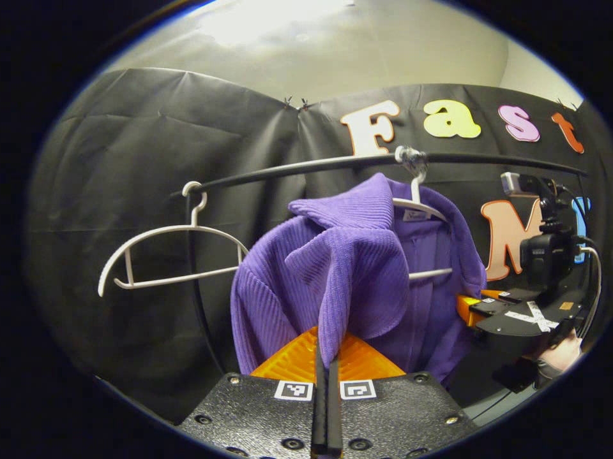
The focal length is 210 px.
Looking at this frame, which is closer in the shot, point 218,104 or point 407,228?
point 407,228

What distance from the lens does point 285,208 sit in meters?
0.780

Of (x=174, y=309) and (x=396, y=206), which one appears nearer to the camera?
(x=396, y=206)

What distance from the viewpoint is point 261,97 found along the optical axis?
0.764 meters

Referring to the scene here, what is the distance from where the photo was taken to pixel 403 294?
5.19 inches

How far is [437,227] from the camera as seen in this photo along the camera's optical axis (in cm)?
22.9

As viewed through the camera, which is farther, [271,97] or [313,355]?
[271,97]

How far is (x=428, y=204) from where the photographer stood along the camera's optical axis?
0.731ft

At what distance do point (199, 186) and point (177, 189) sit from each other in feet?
0.802

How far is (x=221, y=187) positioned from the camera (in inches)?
11.90

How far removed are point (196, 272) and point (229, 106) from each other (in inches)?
27.83

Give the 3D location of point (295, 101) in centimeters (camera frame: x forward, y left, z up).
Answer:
(98.1, 8.6, 85.7)

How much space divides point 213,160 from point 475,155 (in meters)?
0.671

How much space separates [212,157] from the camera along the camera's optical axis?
22.61 inches

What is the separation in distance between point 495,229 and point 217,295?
84.0 centimetres

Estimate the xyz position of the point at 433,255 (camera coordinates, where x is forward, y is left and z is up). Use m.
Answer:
(0.223, -0.162, -0.038)

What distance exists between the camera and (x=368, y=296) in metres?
0.138
